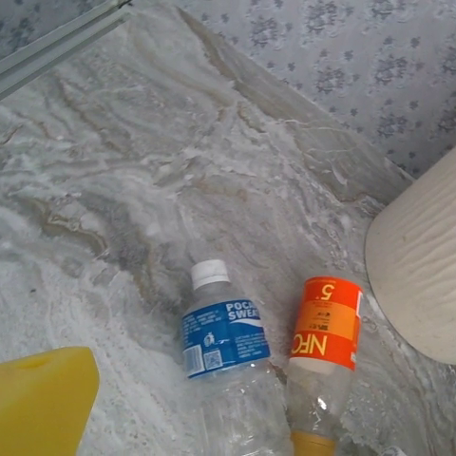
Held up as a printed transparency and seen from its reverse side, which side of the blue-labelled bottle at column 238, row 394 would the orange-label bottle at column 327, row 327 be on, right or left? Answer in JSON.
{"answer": "left"}
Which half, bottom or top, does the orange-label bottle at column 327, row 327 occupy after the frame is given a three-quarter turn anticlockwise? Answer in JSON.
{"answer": "bottom"}
